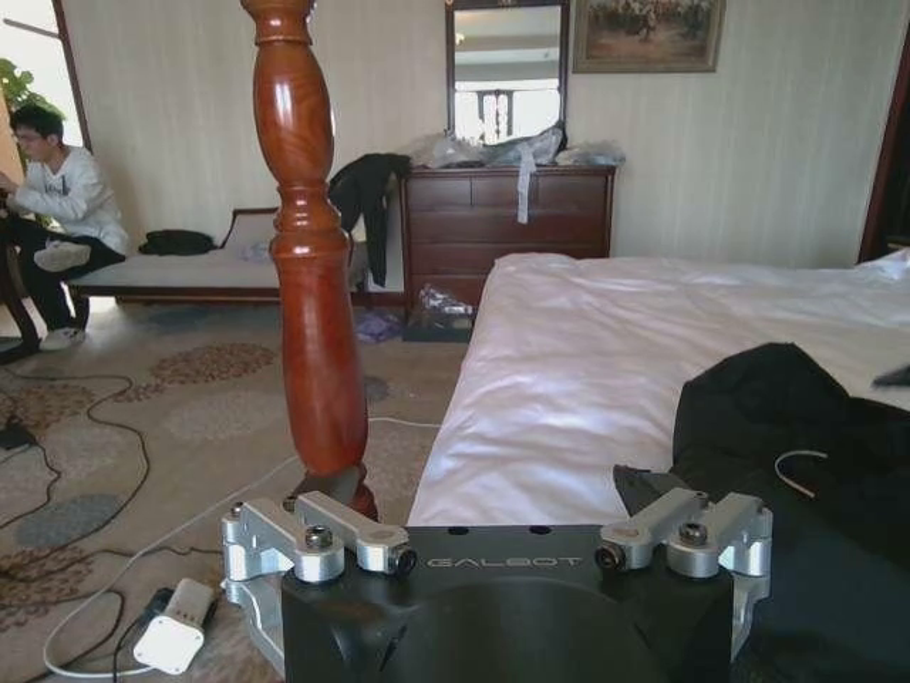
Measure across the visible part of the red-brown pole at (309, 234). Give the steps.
Actual span: about 7.4 cm
Edges: (273, 239), (342, 231)
Span in the image = sqrt((342 - 273)^2 + (239 - 231)^2) = 69 px
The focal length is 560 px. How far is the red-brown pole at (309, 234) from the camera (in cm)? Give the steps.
Distance = focal length * actual span / span in the image = 560 * 7.4 / 69 = 60.1 cm
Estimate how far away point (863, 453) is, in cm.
51.1
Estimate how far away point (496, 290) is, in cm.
133.4
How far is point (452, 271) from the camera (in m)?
3.22
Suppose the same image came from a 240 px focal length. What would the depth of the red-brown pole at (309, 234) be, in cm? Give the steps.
Distance = focal length * actual span / span in the image = 240 * 7.4 / 69 = 25.7 cm
